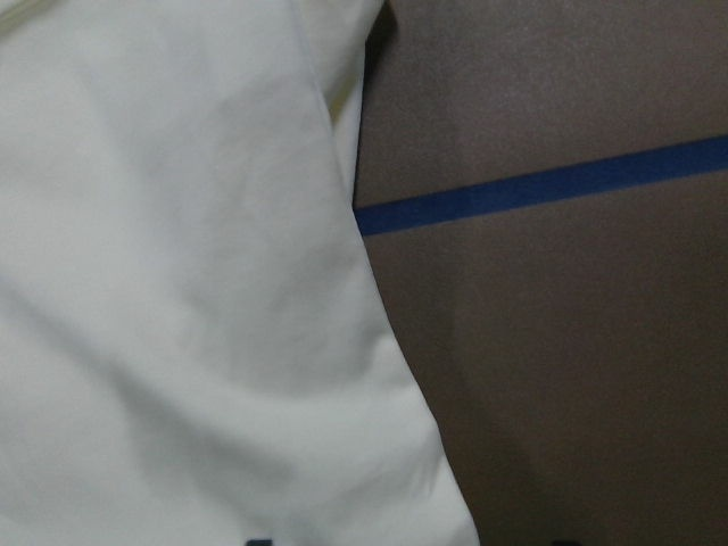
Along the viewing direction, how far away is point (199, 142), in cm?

About 18.0cm from the camera.

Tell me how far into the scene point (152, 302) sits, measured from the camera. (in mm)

181mm, roughly.

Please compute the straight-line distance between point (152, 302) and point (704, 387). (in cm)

About 17.6cm.

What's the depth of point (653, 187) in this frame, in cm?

I'd estimate 15.8cm.

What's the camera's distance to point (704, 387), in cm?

15.3cm, roughly.

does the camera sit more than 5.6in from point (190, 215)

yes

